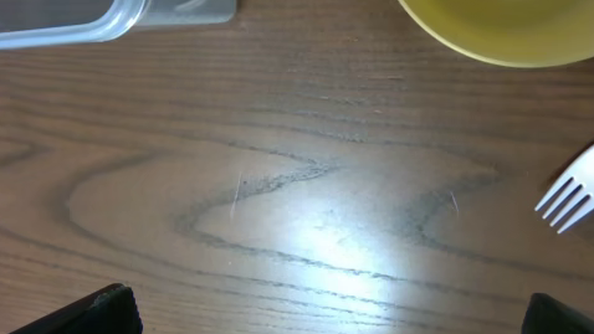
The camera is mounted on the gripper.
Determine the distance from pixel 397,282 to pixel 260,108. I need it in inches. 5.0 inches
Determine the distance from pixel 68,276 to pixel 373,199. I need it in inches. 9.1 inches
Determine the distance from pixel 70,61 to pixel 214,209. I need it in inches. 4.8 inches
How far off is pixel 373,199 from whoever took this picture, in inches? 8.7 inches
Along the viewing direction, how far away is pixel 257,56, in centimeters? 21.6 centimeters
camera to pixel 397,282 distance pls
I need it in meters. 0.230 meters
